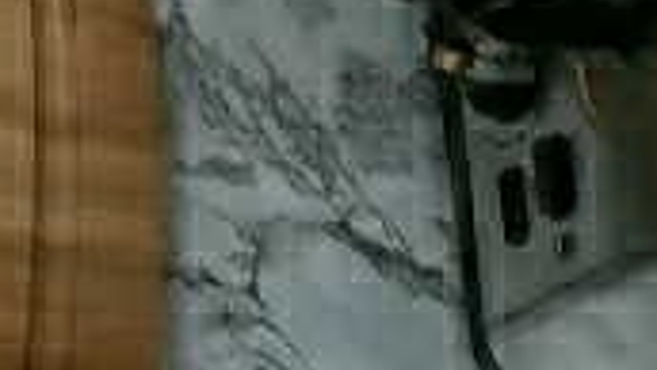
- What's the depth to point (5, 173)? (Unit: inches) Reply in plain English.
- Point (5, 173) has a depth from the camera of 9.1 inches.
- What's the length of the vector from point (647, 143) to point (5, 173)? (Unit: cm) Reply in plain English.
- Going straight from point (647, 143) to point (5, 173) covers 12.2 centimeters.
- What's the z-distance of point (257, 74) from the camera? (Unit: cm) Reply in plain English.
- Measured from the camera, point (257, 74) is 28.1 centimeters away.
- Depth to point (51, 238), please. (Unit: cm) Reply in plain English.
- Seen from the camera, point (51, 238) lies at a depth of 23.3 centimeters.
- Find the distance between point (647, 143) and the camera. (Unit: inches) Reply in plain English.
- The depth of point (647, 143) is 7.8 inches.
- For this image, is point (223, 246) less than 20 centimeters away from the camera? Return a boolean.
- False
